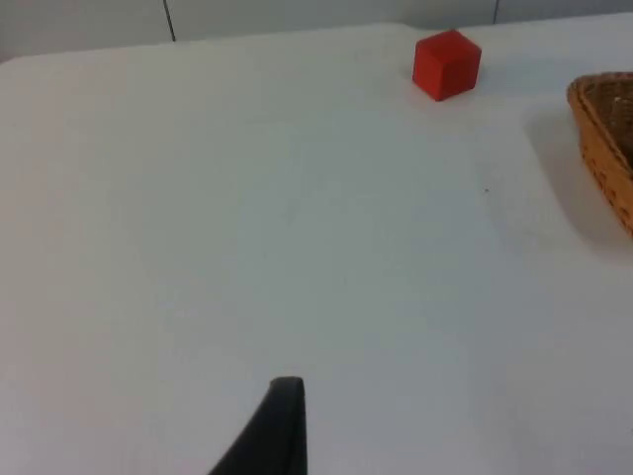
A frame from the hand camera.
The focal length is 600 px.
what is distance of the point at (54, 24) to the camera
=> approximately 27.8 inches
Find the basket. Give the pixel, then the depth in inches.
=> (605, 140), 19.8 inches
